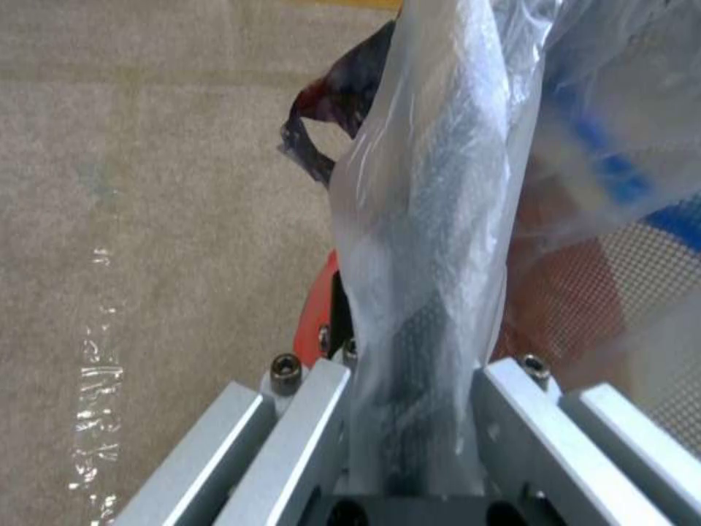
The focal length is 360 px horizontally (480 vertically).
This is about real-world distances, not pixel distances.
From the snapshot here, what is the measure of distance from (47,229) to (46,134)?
0.464 feet

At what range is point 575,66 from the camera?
0.469ft

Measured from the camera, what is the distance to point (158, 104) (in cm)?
60.1

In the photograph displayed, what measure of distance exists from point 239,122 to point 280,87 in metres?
0.116

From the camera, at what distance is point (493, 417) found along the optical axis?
0.088 metres

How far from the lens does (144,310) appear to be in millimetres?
441

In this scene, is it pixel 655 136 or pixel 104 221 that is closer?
pixel 655 136

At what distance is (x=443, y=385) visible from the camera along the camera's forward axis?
90 mm

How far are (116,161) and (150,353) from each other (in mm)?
251

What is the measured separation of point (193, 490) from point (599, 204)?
0.201 m

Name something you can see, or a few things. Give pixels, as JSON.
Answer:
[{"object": "red wall", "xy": [318, 315]}]

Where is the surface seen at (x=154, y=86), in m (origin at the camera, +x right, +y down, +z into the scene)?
(-0.340, -0.231, 0.619)

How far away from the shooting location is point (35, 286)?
425 millimetres

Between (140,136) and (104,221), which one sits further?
(140,136)

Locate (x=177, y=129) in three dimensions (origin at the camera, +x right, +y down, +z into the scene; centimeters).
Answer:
(-28.2, -16.4, 58.5)

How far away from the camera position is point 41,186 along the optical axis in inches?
19.15

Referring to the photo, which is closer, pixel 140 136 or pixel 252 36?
pixel 140 136

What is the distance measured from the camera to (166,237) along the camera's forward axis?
19.38 inches
